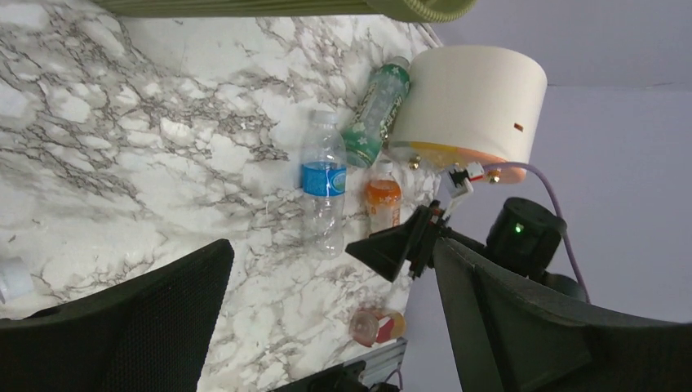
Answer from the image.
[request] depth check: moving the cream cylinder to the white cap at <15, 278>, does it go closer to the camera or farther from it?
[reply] closer
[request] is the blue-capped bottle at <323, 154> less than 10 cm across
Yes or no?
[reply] yes
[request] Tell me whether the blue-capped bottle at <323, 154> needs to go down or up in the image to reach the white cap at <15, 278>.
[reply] down
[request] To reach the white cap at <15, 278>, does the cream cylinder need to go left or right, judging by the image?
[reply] left
